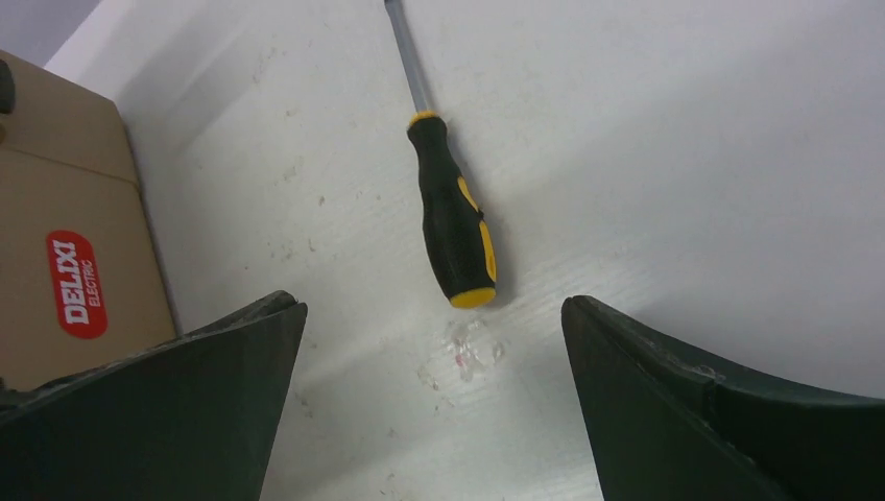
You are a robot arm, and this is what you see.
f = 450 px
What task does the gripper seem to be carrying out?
It seems to be moving in to pick up the screwdriver.
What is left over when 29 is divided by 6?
Five
How far does the red label seen at (75,285) sit to either side of the jaws? (in inches) Round it. Don't use digits.
Eight inches to the left
Fingertips: closer than 4.2 inches to the screwdriver seen at (454,223)? Reply YES or NO.
YES
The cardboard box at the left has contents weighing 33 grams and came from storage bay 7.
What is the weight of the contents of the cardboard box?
The contents weigh 33 grams.
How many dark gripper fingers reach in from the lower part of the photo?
There are two gripper fingers.
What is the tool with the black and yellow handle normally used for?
Turning screws
